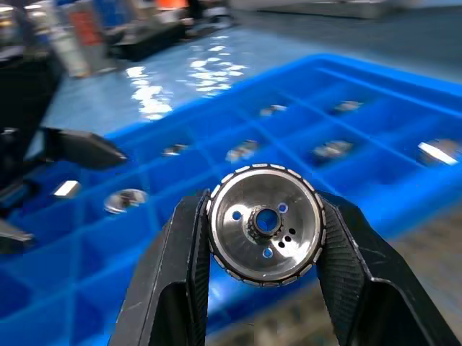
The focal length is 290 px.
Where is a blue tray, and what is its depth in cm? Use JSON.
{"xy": [380, 176], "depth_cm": 19.2}
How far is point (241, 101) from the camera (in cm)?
30.0
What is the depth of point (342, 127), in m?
0.229
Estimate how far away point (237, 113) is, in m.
0.302
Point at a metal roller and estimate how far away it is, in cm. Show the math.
Position in the image: (267, 216)
Endpoints: (263, 163), (270, 286)
Size in pixels = √((270 − 263)² + (286 − 163)²) = 123 px
Physical size ≈ 3.5 cm
Distance from the camera = focal length × physical size / size in pixels = 290 × 3.5 / 123 = 8.3 cm
